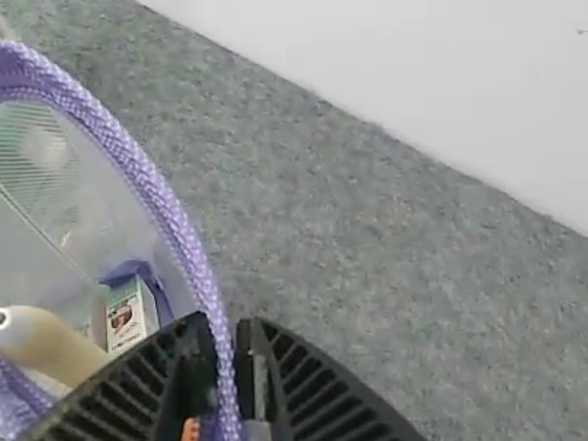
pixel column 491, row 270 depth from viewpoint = 42.1 cm.
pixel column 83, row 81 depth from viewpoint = 39.7 cm.
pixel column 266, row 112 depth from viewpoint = 43.6 cm.
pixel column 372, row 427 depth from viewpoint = 9.5 cm.
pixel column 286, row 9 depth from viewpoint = 43.3 cm.
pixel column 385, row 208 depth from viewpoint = 42.2 cm.
